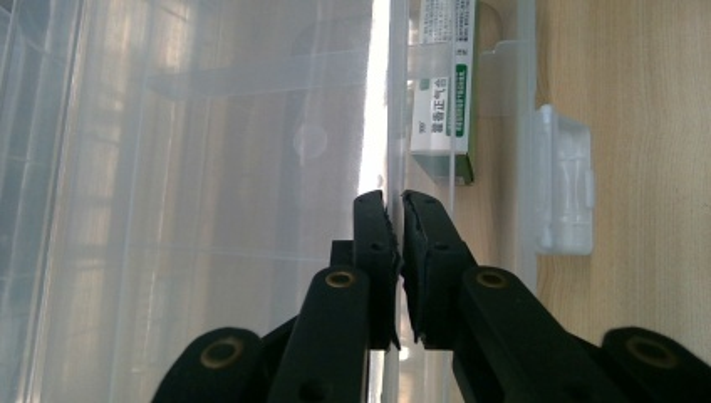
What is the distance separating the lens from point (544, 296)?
237mm

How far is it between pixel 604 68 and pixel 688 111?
0.180ft

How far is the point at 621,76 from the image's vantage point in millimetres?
238

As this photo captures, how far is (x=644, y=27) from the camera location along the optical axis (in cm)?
23.7

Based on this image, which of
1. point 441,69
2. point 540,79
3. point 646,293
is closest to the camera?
point 441,69

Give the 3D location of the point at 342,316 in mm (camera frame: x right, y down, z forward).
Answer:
(-2, 20, 62)

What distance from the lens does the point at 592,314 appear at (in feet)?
0.746

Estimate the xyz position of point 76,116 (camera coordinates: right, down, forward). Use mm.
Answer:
(-206, -62, 266)

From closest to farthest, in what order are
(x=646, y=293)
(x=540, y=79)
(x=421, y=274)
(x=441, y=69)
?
1. (x=421, y=274)
2. (x=441, y=69)
3. (x=646, y=293)
4. (x=540, y=79)

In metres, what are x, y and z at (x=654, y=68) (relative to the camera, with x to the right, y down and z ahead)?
(0.192, -0.085, 0.232)

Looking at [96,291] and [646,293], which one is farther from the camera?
[96,291]

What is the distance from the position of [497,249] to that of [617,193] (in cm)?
8.2

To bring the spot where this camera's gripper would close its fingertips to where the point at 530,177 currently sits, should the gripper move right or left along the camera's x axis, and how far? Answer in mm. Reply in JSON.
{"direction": "right", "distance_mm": 66}

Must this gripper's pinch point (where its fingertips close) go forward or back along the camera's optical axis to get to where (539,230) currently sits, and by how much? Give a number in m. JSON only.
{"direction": "forward", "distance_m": 0.043}

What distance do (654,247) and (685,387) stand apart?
22.0 cm

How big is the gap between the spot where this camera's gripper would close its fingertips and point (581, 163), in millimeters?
137

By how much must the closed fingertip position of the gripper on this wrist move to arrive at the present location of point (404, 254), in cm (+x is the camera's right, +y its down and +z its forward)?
(0.4, 1.3, -1.1)

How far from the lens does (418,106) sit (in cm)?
17.8

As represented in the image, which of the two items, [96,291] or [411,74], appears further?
[96,291]

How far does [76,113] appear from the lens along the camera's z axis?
10.45 inches

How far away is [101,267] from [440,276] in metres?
0.277

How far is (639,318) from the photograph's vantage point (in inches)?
8.63

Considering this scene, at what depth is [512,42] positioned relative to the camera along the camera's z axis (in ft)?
0.544

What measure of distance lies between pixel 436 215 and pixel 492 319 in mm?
37

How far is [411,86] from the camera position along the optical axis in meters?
0.182

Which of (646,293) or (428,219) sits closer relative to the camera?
(428,219)

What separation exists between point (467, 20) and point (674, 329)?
0.215 meters
